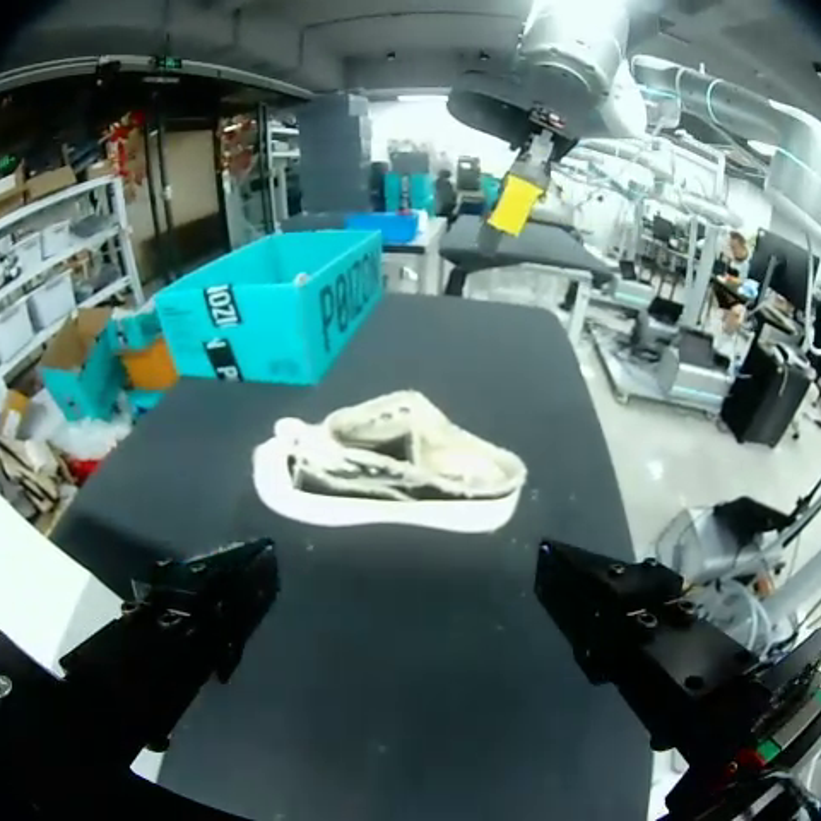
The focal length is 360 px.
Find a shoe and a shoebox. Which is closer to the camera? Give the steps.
Shoe: at (385, 460), depth: about 27.4 cm
Shoebox: at (271, 312), depth: about 44.7 cm
Compare the depths: 27.4 < 44.7
Closer to the camera: shoe
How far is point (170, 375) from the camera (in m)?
1.42
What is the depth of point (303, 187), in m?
1.49
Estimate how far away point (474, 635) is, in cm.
25.0
